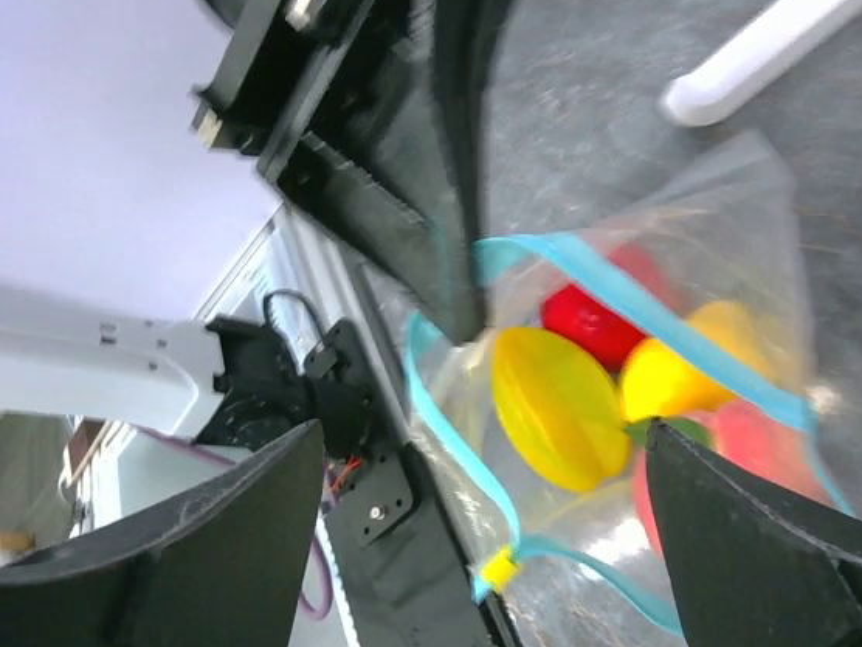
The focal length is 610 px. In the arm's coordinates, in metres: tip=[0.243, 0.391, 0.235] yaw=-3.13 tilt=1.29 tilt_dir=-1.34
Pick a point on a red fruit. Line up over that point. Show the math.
Red fruit: pixel (574, 314)
Where the gripper would land: (743, 506)
Error right in the picture ≈ -0.057 m
Error up in the picture ≈ 0.102 m
Picture right, in the arm's axes = (cos(yaw), sin(yaw)) = (cos(-3.13), sin(-3.13)) = (-1.000, -0.012)
Picture up, in the arm's axes = (-sin(yaw), cos(yaw)) = (0.012, -1.000)
Move = error right * picture right + error up * picture up = -0.057 * (-1.000, -0.012) + 0.102 * (0.012, -1.000) = (0.058, -0.101) m
Goal = tip + move = (0.243, 0.391) + (0.058, -0.101) = (0.301, 0.290) m
Length of the move = sqrt(0.058^2 + (-0.101)^2) = 0.116 m
Lined up to begin with (within 0.02 m)? 0.116 >= 0.02, so no
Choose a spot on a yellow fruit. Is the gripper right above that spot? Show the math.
Yellow fruit: pixel (555, 402)
Where the gripper would land: (743, 506)
Error right in the picture ≈ -0.069 m
Error up in the picture ≈ 0.054 m
Picture right, in the arm's axes = (cos(yaw), sin(yaw)) = (cos(-3.13), sin(-3.13)) = (-1.000, -0.012)
Picture up, in the arm's axes = (-sin(yaw), cos(yaw)) = (0.012, -1.000)
Move = error right * picture right + error up * picture up = -0.069 * (-1.000, -0.012) + 0.054 * (0.012, -1.000) = (0.070, -0.053) m
Goal = tip + move = (0.243, 0.391) + (0.070, -0.053) = (0.313, 0.338) m
Length of the move = sqrt(0.070^2 + (-0.053)^2) = 0.088 m
Lined up (within 0.02 m)? 0.088 >= 0.02, so no
